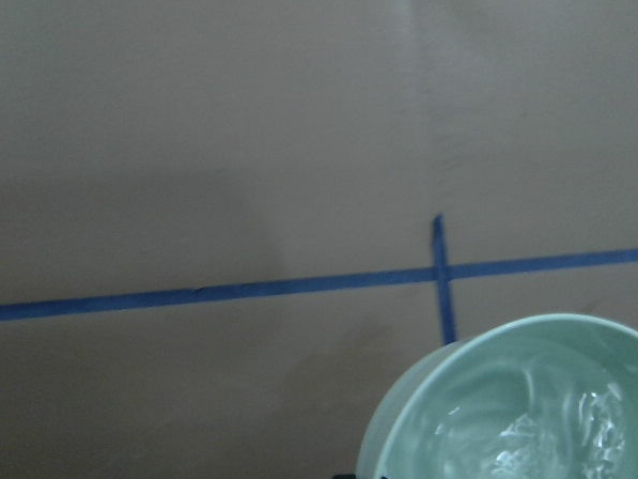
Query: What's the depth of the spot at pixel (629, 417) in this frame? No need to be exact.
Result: about 196 millimeters
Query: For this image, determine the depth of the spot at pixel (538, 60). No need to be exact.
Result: about 359 millimeters
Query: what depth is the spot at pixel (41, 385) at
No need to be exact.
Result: about 312 millimeters
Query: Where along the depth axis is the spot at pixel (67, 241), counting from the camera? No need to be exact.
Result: about 320 millimeters
